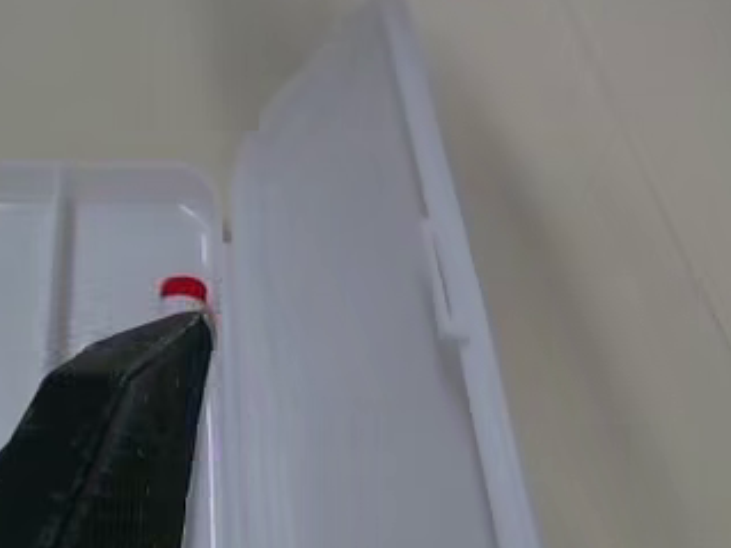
From the lens, the spot at pixel (83, 528) is about 0.07 meters away.
Looking through the camera, the spot at pixel (507, 237) is about 0.32 meters away.
The spot at pixel (493, 381) lies at roughly 0.16 meters from the camera.
A string stretched from the spot at pixel (507, 237) to the spot at pixel (665, 301) would measure 0.06 meters.
The spot at pixel (690, 145) sits 0.36 meters from the camera.
The distance between the camera and the spot at pixel (622, 152) comes out to 0.35 meters.
